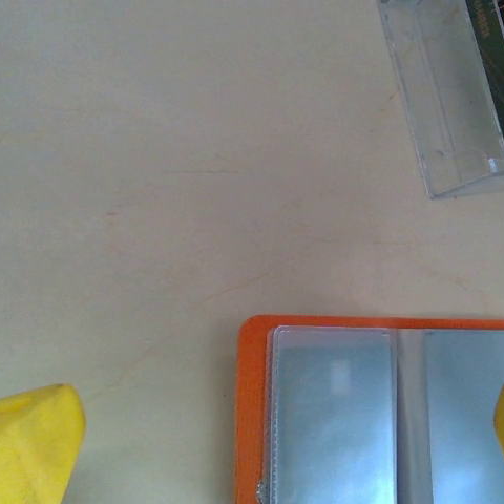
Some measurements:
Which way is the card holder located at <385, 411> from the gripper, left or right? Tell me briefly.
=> Easy: right.
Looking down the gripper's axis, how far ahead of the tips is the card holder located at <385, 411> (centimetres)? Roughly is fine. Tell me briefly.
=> 4 centimetres or so.
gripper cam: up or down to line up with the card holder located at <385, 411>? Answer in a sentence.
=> Move the hand down.
